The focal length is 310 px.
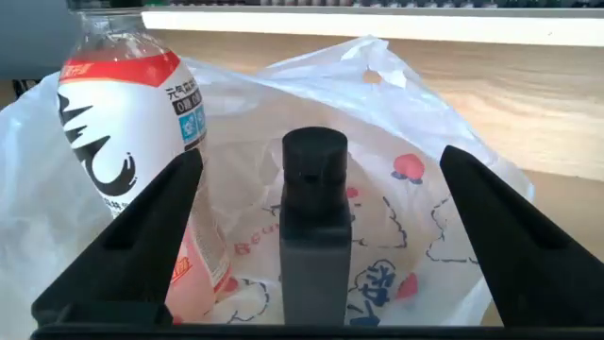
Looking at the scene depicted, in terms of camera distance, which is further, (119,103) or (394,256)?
(394,256)

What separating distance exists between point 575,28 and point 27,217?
0.395 meters

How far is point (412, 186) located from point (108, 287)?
243 mm

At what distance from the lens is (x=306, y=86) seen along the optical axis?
0.759 feet

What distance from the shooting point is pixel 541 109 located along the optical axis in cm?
34.9

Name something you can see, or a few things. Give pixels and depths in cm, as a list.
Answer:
- black bottle (314, 246): 15.1 cm
- white plastic shopping bag (414, 123): 22.6 cm
- pink drink bottle (132, 123): 14.3 cm

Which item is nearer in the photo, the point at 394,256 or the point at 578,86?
the point at 394,256

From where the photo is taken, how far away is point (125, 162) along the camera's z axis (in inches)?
5.96

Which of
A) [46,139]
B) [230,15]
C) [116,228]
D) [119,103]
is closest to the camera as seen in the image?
[116,228]

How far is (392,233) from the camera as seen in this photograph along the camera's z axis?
28.2 cm

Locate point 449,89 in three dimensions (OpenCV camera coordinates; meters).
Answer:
(0.181, -0.097, 0.372)

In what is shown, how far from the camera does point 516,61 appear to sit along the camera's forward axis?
0.333 metres

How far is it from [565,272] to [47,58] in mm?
520

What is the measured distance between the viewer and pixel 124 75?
138mm

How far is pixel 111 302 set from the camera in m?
0.062

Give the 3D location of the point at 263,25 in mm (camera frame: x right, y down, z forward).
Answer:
(-35, -146, 315)

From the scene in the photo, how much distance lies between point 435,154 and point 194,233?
170 millimetres

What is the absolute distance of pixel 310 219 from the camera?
0.153m
